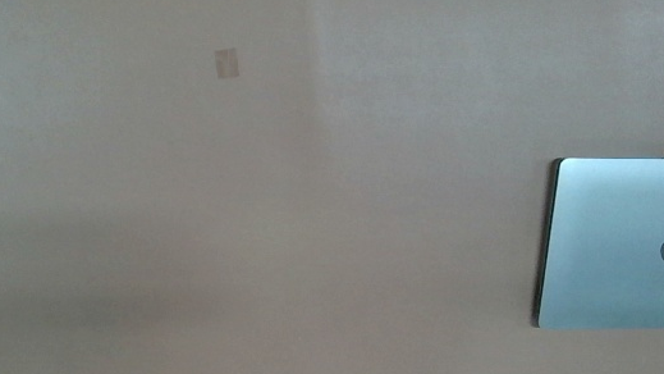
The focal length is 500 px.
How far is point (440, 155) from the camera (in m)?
0.569
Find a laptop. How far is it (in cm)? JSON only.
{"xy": [613, 232], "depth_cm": 58.8}
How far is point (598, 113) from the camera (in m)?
0.563
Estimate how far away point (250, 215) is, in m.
0.578
